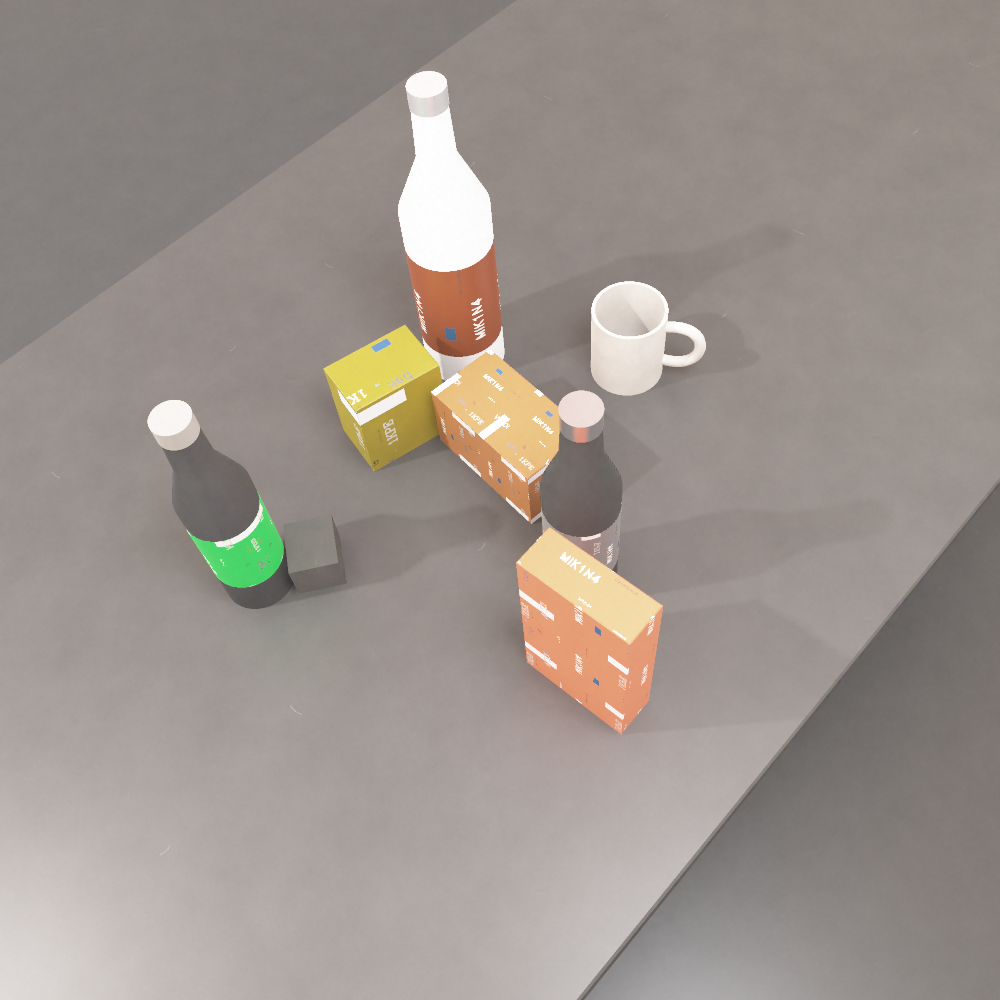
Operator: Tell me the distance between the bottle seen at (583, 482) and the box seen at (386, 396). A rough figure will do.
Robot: about 23cm
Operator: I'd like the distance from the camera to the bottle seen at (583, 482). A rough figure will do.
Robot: about 72cm
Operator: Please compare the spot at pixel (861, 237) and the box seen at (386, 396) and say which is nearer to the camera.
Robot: the box seen at (386, 396)
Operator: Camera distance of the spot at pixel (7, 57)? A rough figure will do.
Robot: about 238cm
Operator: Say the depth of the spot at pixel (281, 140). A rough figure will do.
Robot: about 216cm
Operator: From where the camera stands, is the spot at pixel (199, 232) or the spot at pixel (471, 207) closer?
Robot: the spot at pixel (471, 207)
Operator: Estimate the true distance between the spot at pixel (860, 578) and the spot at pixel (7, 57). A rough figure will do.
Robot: about 235cm
